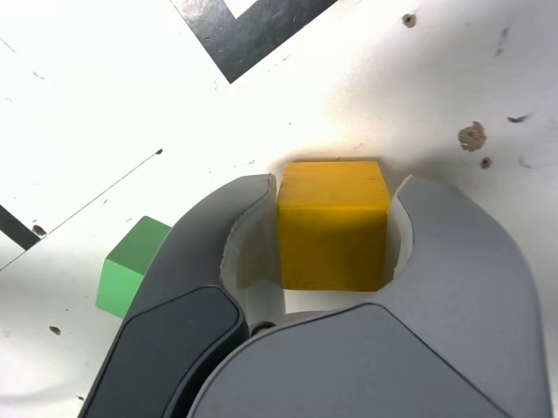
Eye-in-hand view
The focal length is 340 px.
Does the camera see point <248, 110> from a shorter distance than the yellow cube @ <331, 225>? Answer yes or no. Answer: No
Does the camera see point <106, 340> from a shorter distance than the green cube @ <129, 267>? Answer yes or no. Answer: No
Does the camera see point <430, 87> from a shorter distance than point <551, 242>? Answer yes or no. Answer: Yes
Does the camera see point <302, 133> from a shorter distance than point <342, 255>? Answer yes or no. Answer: No
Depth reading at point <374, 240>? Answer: 0.115m
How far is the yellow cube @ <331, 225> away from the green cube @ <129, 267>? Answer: 0.105m
